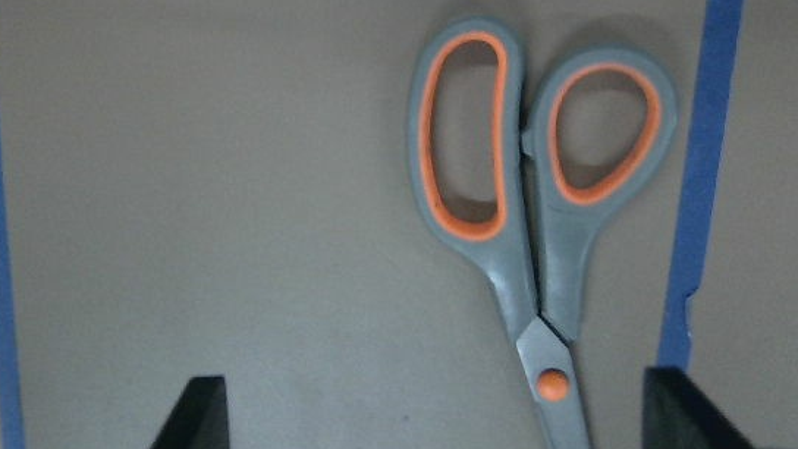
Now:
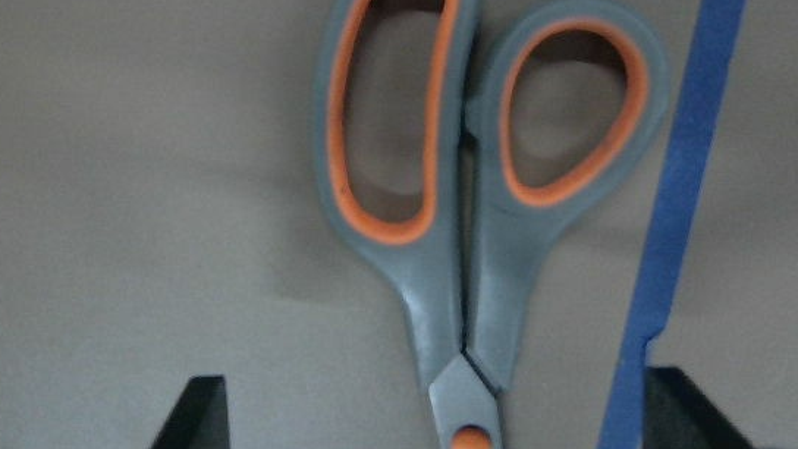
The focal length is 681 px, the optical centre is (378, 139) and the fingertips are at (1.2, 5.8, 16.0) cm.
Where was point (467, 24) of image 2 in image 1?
[516, 78]
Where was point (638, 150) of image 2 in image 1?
[659, 157]
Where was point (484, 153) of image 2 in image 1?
[540, 169]
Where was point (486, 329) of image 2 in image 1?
[555, 297]
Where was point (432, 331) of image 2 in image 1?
[514, 301]
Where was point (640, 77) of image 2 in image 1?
[654, 102]
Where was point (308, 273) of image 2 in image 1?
[417, 264]
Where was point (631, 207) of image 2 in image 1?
[661, 196]
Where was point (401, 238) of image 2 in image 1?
[483, 236]
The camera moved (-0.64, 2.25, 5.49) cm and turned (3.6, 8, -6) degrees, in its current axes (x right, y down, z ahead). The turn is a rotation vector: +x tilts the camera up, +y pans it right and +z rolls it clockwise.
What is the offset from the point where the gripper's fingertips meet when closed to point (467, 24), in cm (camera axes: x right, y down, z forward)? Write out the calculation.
In image 1: (516, 78)
Lens distortion: small
With the camera's turn undone = (516, 78) rotated by (-3.6, -8, 6) degrees = (422, 131)
Parallax in y = 131 − 24 = 107 px
Pixels from centre = 131 − 139 = -8 px
Depth = (focal length × move down − pixels from centre × move ahead) ÷ parallax = (681 × 2.25 − (-8) × 5.49) ÷ 107 = (1532.25 − (-43.92)) ÷ 107 = 1576.17 ÷ 107 = 14.7 cm
Right of the camera = (x − centre x) × depth ÷ focal length = (467 − 378) × 14.7 ÷ 681 = 1.9 cm
Down from the camera = (y − centre y) × depth ÷ focal length = (24 − 139) × 14.7 ÷ 681 = -2.5 cm
Offset = (right, down, depth) − fingertips = (1.9, -2.5, 14.7) − (1.2, 5.8, 16.0) = (0.7, -8.3, -1.3) cm
Between the fingers? no
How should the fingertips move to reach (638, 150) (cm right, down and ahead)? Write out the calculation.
In image 1: (659, 157)
Lens distortion: small
With the camera's turn undone = (659, 157) rotated by (-3.6, -8, 6) degrees = (549, 221)
Parallax in x = 549 − 638 = -89 px
Pixels from centre = 549 − 378 = 171 px
Depth = (focal length × move right − pixels from centre × move ahead) ÷ parallax = (681 × (-0.64) − 171 × 5.49) ÷ (-89) = (-435.84 − 938.79) ÷ (-89) = -1374.63 ÷ (-89) = 15.4 cm
Right of the camera = (x − centre x) × depth ÷ focal length = (638 − 378) × 15.4 ÷ 681 = 5.9 cm
Down from the camera = (y − centre y) × depth ÷ focal length = (150 − 139) × 15.4 ÷ 681 = 0.2 cm
Offset = (right, down, depth) − fingertips = (5.9, 0.2, 15.4) − (1.2, 5.8, 16.0) = (4.7, -5.6, -0.6) cm
Between the fingers? no
